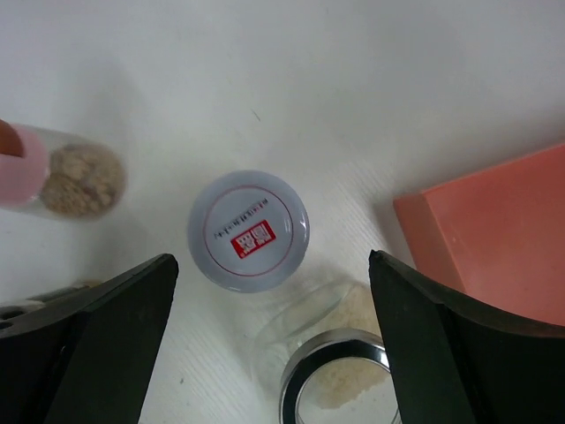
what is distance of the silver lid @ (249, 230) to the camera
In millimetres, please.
172 mm or so.
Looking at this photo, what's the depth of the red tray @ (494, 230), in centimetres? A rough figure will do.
It's about 26 cm away.
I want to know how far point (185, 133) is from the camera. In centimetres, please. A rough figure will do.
27 cm, roughly.
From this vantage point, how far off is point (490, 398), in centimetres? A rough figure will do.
It's roughly 6 cm from the lens.
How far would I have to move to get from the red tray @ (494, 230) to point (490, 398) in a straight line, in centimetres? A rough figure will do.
The distance is about 23 cm.
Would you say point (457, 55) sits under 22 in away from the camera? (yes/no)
yes
